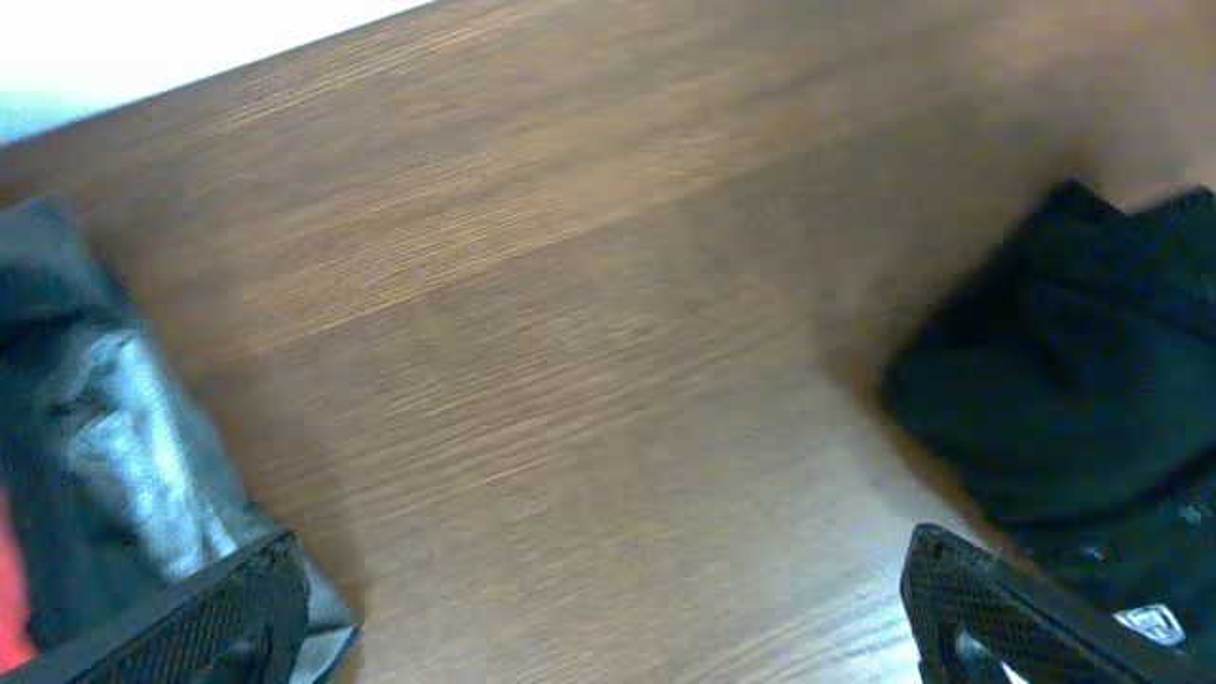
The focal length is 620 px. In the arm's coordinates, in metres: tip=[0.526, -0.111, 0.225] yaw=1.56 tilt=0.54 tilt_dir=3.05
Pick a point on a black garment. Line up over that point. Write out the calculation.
Black garment: at (1049, 382)
Where the gripper would land: (585, 444)
Offset right in the picture ≈ 0.220 m
Offset up in the picture ≈ 0.033 m
Picture right, in the arm's axes = (cos(yaw), sin(yaw)) = (cos(1.56), sin(1.56)) = (0.011, 1.000)
Picture up, in the arm's axes = (-sin(yaw), cos(yaw)) = (-1.000, 0.011)
Move = offset right * picture right + offset up * picture up = 0.220 * (0.011, 1.000) + 0.033 * (-1.000, 0.011) = (-0.031, 0.220) m
New position = tip + move = (0.526, -0.111) + (-0.031, 0.220) = (0.495, 0.109) m
Distance to move = sqrt((-0.031)^2 + 0.220^2) = 0.222 m
Lined up before the move (within 0.02 m)? 0.222 >= 0.02, so no
